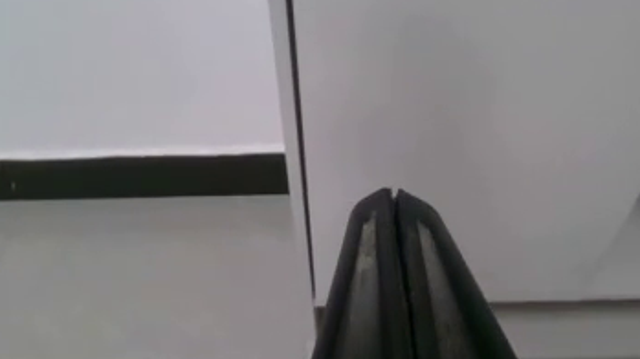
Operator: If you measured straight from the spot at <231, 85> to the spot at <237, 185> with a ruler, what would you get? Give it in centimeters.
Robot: Roughly 13.9 centimeters in a straight line.
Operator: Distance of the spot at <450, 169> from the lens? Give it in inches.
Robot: Somewhere near 15.0 inches.
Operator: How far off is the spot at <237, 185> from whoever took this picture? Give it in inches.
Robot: 28.8 inches.
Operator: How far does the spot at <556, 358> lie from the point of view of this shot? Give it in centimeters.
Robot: The camera is 59.2 centimeters from the spot at <556, 358>.
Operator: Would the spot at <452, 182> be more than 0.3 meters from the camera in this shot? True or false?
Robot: True.
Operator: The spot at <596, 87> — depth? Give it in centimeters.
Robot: Looks like 33.5 centimeters.
